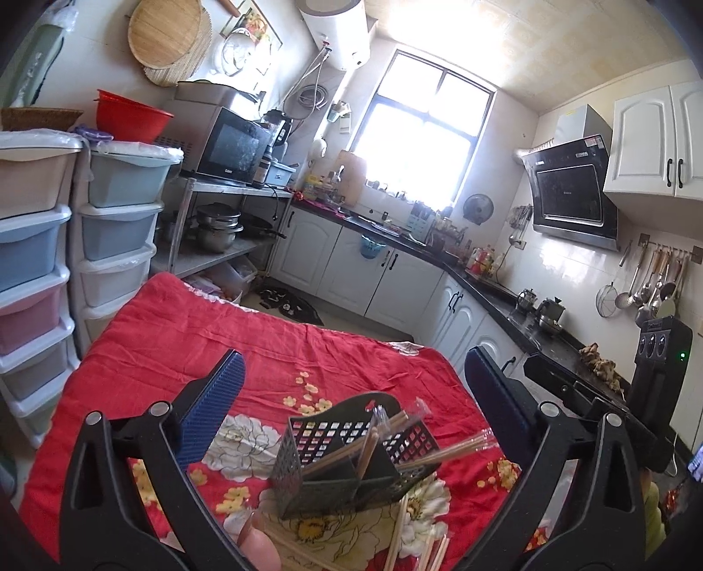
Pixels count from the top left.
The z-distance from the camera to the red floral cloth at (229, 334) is 0.489m.
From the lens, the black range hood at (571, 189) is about 1.126m away.
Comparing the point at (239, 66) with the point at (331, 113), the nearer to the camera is the point at (239, 66).
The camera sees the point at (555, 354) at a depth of 0.709m.
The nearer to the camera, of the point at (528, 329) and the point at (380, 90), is the point at (528, 329).
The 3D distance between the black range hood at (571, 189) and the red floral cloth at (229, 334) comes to 1.778m.
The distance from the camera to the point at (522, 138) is 2.083m.
